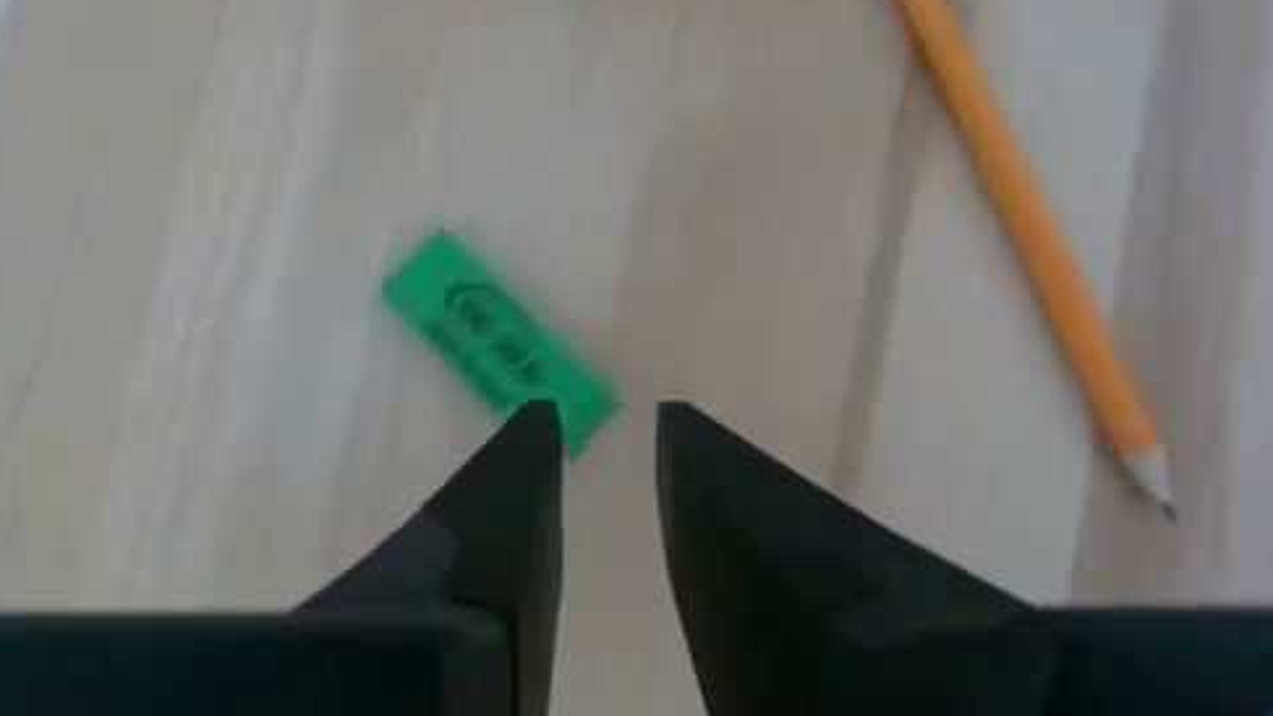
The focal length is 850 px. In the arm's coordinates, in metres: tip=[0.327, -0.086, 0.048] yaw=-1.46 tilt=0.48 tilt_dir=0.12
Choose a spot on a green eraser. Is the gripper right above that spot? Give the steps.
Green eraser: at (495, 341)
Spot straight below the gripper: (592, 433)
Error right in the picture: about -0.018 m
Error up in the picture: about 0.017 m
Picture right, in the arm's axes = (cos(yaw), sin(yaw)) = (cos(-1.46), sin(-1.46)) = (0.111, -0.994)
Picture up, in the arm's axes = (-sin(yaw), cos(yaw)) = (0.994, 0.111)
Move = error right * picture right + error up * picture up = -0.018 * (0.111, -0.994) + 0.017 * (0.994, 0.111) = (0.015, 0.020) m
New position = tip + move = (0.327, -0.086) + (0.015, 0.020) = (0.342, -0.066) m
Length of the move = sqrt(0.015^2 + 0.020^2) = 0.025 m
Lined up (within 0.02 m)? 0.025 >= 0.02, so no
